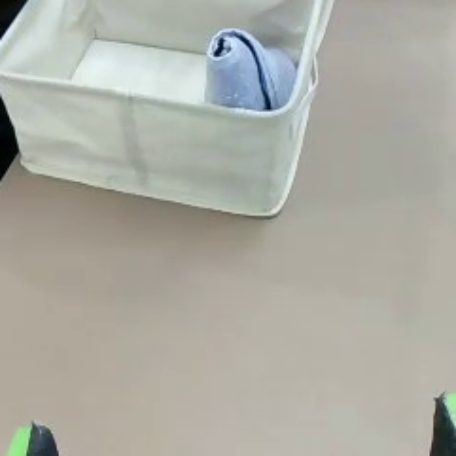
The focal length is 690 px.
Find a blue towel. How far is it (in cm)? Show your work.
Pixel: (248, 76)
Edges: (245, 109), (255, 40)
Size in the image = √((255 − 245)² + (109 − 40)²) = 70 px
Actual size ≈ 5.9 cm
Distance from the camera = focal length × actual size / size in the image = 690 × 5.9 / 70 = 58.2 cm
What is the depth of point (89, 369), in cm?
58.7
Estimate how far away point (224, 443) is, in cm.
54.5
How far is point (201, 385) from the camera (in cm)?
57.5
